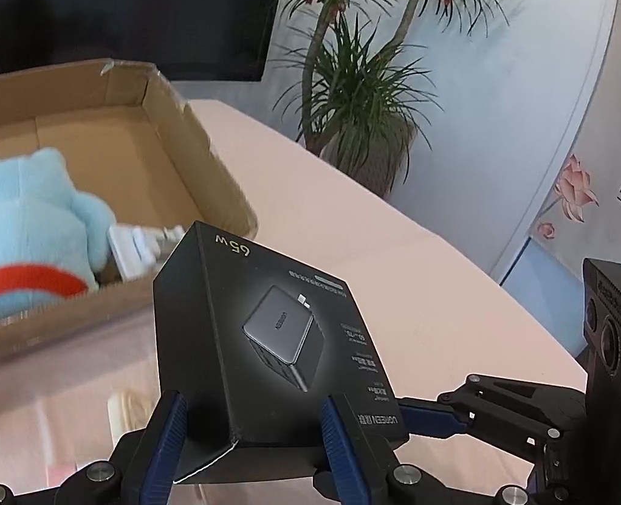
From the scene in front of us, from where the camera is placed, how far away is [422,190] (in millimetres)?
1876

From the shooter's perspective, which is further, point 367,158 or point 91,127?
point 367,158

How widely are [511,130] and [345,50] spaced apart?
82.7 cm

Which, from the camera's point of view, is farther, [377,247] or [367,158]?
[367,158]

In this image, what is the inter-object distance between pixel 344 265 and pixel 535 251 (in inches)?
61.47

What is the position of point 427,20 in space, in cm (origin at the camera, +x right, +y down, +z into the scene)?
(62.0, -115.7, 154.9)

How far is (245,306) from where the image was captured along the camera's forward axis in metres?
0.134

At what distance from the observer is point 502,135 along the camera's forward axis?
1.558m

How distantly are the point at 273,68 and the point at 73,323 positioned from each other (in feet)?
5.407

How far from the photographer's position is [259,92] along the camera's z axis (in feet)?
5.419

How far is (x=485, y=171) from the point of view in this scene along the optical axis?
5.442 feet

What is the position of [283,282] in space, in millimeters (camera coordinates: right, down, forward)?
(-12, 13, 160)

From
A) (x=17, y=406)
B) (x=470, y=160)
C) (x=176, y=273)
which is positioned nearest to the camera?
(x=176, y=273)

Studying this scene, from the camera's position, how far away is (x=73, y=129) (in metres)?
0.424

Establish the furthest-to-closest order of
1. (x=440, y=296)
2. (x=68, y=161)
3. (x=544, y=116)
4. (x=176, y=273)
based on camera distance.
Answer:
1. (x=544, y=116)
2. (x=440, y=296)
3. (x=68, y=161)
4. (x=176, y=273)

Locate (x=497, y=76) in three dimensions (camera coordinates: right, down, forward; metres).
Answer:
(0.906, -0.844, 1.478)

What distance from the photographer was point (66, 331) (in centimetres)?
26.1

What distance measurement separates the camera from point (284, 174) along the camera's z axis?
0.691 m

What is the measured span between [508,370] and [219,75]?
1450mm

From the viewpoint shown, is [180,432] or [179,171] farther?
[179,171]

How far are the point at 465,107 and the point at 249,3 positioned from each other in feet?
3.483

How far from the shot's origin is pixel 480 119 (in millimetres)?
1591

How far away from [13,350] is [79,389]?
0.068 metres
